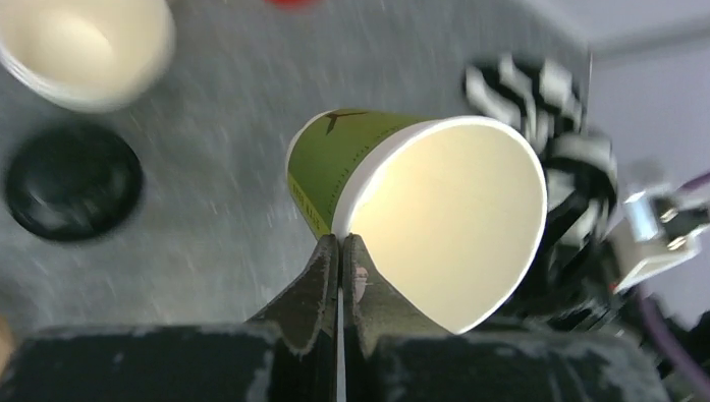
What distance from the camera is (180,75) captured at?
1.312ft

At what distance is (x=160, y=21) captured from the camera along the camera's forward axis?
0.255m

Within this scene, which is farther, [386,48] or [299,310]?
[386,48]

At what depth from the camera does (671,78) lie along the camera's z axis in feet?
2.625

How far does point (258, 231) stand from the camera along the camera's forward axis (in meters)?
0.453

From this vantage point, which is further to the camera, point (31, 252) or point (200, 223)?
point (200, 223)

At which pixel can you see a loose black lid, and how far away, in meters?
(71,181), 0.336 meters

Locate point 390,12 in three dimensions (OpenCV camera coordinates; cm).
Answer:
(4.5, -23.9, 55.0)

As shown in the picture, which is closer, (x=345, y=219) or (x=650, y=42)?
(x=345, y=219)

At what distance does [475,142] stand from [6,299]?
36.2 cm

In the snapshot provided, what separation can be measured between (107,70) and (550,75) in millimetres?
625

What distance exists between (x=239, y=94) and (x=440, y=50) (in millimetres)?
309

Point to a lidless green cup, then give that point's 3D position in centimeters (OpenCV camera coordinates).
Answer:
(336, 151), at (-0.7, -1.9, 16.8)

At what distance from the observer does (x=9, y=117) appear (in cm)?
32.4

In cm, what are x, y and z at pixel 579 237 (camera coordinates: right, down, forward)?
(37.4, 6.1, 74.1)

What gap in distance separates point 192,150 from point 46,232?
0.444 ft

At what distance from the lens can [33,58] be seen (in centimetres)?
22.0

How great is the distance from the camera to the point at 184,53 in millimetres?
400

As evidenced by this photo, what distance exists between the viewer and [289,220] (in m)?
0.475
